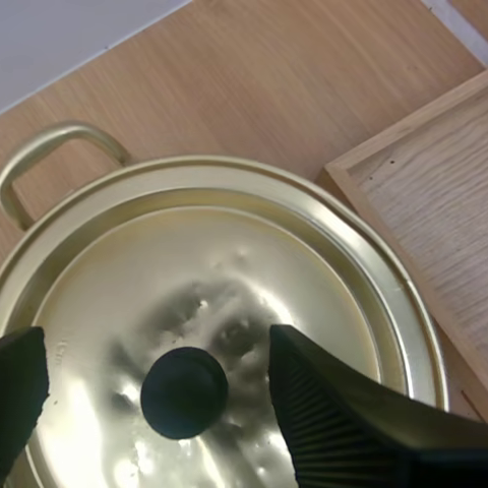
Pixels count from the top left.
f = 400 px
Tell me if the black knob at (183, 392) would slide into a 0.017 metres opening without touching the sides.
no

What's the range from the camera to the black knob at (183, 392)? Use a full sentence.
The estimated depth of the black knob at (183, 392) from the camera is 4.6 inches.

